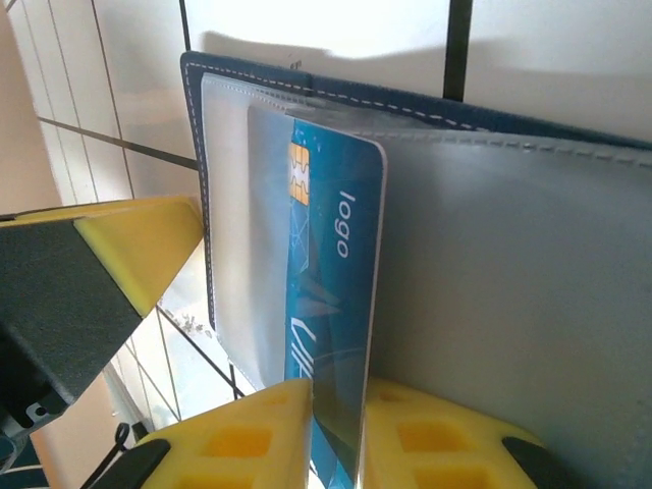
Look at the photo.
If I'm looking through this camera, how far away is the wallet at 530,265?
about 5.5 cm
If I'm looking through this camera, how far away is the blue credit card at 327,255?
about 7.3 cm
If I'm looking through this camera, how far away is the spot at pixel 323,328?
about 8.0 cm
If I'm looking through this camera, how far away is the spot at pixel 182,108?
about 14.6 cm
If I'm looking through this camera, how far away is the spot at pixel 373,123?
about 6.9 cm
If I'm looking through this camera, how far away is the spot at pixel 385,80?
about 7.5 cm
